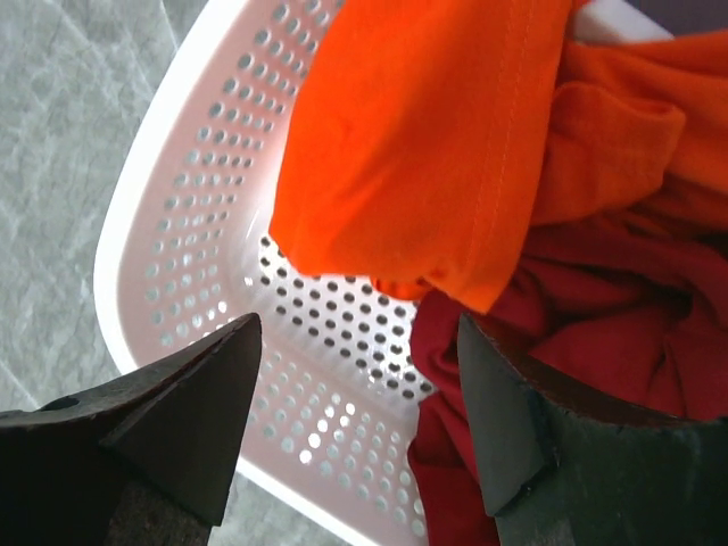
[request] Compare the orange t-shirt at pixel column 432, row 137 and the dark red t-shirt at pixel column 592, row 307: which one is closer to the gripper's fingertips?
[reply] the orange t-shirt
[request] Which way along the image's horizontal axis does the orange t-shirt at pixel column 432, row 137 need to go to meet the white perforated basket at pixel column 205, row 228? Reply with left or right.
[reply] left
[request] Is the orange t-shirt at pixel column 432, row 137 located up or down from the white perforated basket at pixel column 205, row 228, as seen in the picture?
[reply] up
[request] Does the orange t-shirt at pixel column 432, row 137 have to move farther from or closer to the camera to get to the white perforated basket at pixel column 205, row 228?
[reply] farther
